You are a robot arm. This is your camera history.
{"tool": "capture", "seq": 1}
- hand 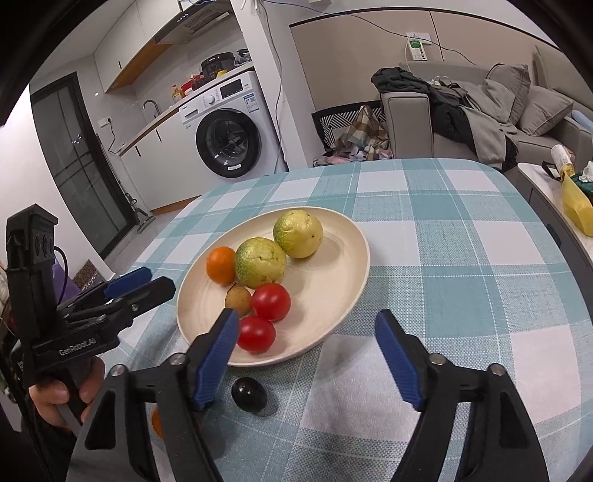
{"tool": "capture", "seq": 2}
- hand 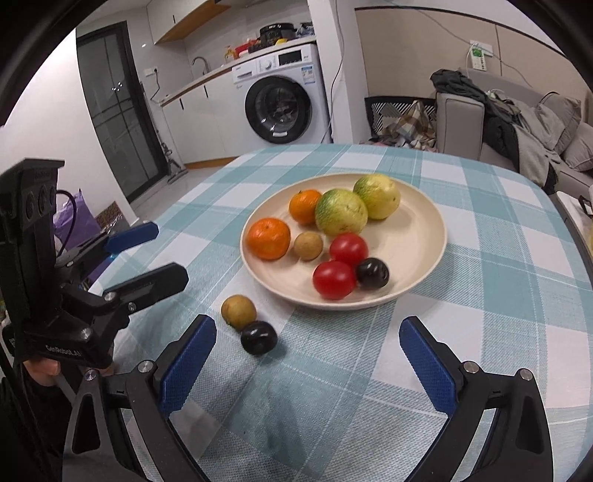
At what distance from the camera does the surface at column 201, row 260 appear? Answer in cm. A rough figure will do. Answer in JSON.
{"estimate_cm": 26}

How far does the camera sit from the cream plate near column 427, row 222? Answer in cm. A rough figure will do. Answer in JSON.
{"estimate_cm": 22}

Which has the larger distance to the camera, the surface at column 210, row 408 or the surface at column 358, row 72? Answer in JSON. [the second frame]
{"estimate": "surface at column 358, row 72"}

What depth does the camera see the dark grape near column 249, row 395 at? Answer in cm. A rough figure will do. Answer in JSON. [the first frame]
{"estimate_cm": 13}

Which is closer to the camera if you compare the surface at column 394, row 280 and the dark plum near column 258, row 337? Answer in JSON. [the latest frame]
{"estimate": "dark plum near column 258, row 337"}

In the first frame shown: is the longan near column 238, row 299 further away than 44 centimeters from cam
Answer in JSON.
{"estimate": false}

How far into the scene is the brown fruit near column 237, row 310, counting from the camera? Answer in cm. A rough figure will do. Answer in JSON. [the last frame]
{"estimate_cm": 16}

